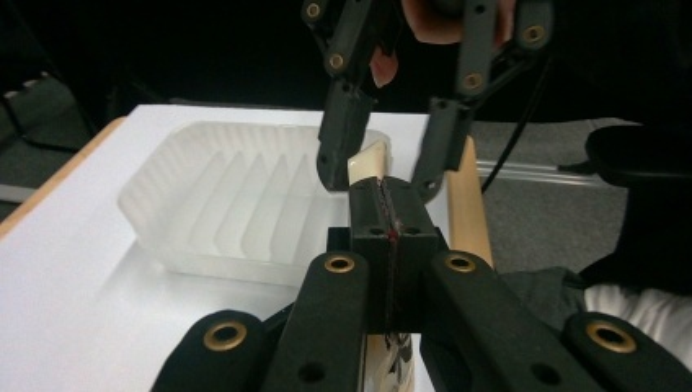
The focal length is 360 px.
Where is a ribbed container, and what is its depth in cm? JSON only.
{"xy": [229, 208], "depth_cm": 34.7}
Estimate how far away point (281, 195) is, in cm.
39.1
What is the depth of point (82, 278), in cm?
35.7
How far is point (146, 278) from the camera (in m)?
0.353
